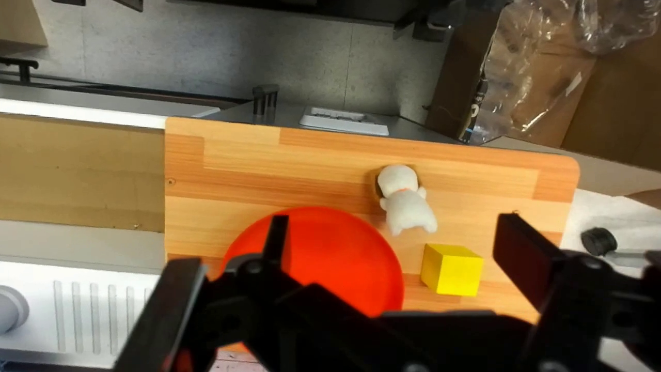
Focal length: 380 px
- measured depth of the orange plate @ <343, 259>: 38.8cm
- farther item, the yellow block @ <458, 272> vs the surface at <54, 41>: the surface at <54, 41>
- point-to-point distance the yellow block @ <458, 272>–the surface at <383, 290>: 7.9cm
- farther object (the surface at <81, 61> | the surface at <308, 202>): the surface at <81, 61>
